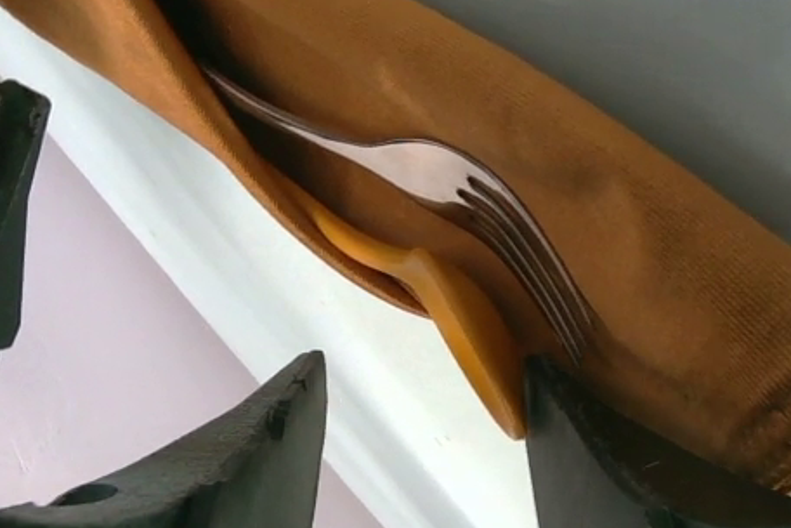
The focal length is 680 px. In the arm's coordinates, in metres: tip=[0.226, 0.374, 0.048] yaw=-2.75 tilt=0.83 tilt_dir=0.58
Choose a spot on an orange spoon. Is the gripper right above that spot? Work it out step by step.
Orange spoon: at (450, 313)
Spot straight below the gripper: (524, 283)
Gap right in the image ~ 0.002 m
Gap up in the image ~ 0.020 m (measured in the arm's xy plane; from this camera angle, the point appears below the landing spot)
Image right, in the arm's axes = (cos(yaw), sin(yaw)) = (cos(-2.75), sin(-2.75)) = (-0.924, -0.382)
Image up, in the arm's axes = (-sin(yaw), cos(yaw)) = (0.382, -0.924)
Move = gap right * image right + gap up * image up = 0.002 * (-0.924, -0.382) + 0.020 * (0.382, -0.924) = (0.006, -0.019) m
Target = tip + move = (0.226, 0.374) + (0.006, -0.019) = (0.232, 0.355) m
Length of the move = sqrt(0.006**2 + (-0.019)**2) = 0.01992 m
Lined up (within 0.02 m)? 0.01992 < 0.02, so yes
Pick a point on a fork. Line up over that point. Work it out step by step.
Fork: at (476, 200)
Spot straight below the gripper: (524, 283)
Gap right in the image ~ -0.003 m
Gap up in the image ~ 0.041 m
Image right, in the arm's axes = (cos(yaw), sin(yaw)) = (cos(-2.75), sin(-2.75)) = (-0.924, -0.382)
Image up, in the arm's axes = (-sin(yaw), cos(yaw)) = (0.382, -0.924)
Move = gap right * image right + gap up * image up = -0.003 * (-0.924, -0.382) + 0.041 * (0.382, -0.924) = (0.018, -0.037) m
Target = tip + move = (0.226, 0.374) + (0.018, -0.037) = (0.244, 0.337) m
Length of the move = sqrt(0.018**2 + (-0.037)**2) = 0.041 m
Already lined up (within 0.02 m)? 0.041 >= 0.02, so no
